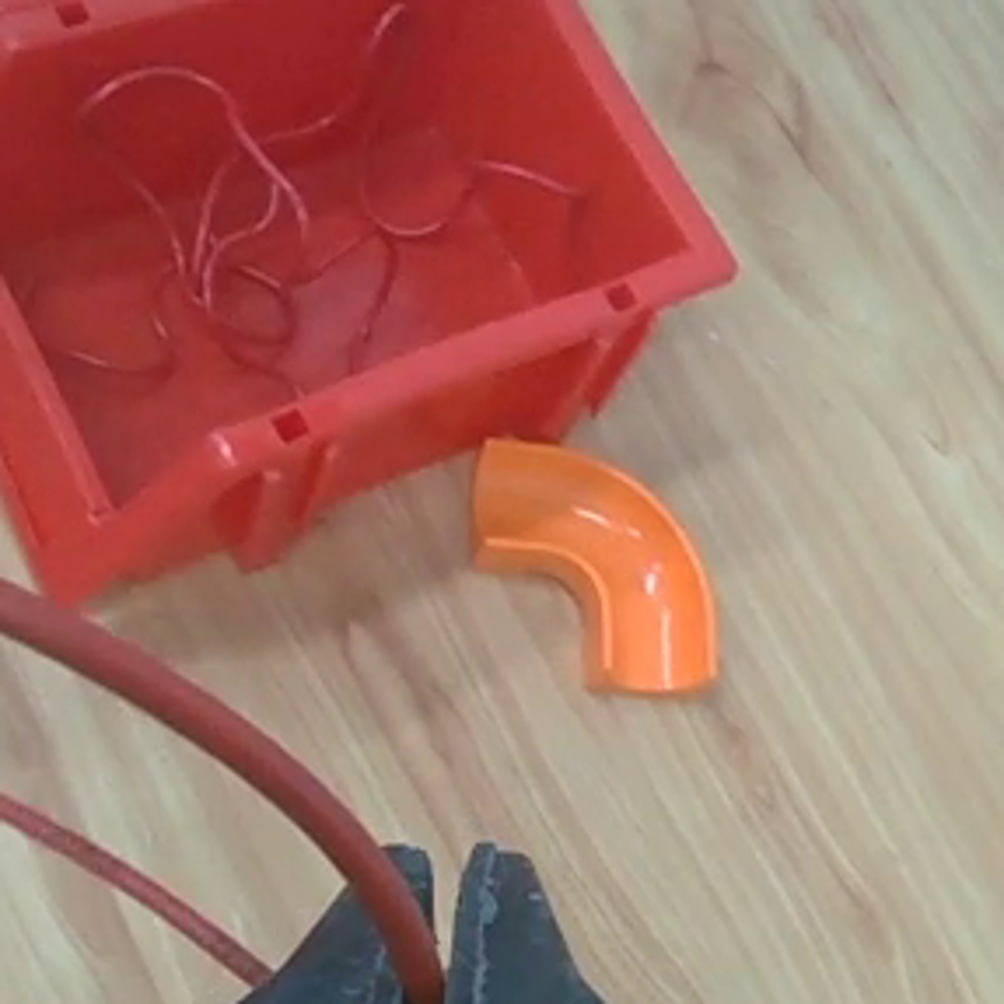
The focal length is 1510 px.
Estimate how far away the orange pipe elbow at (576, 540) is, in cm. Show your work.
Physical size ≈ 8.8 cm
Edges: (489, 444), (708, 684)
Apparent size = √((708 - 489)² + (684 - 444)²) = 325 px
Distance from the camera = focal length × physical size / apparent size = 1510 × 8.8 / 325 = 40.9 cm
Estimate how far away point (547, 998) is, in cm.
10.3
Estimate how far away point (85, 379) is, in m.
0.400
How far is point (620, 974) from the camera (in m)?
0.389
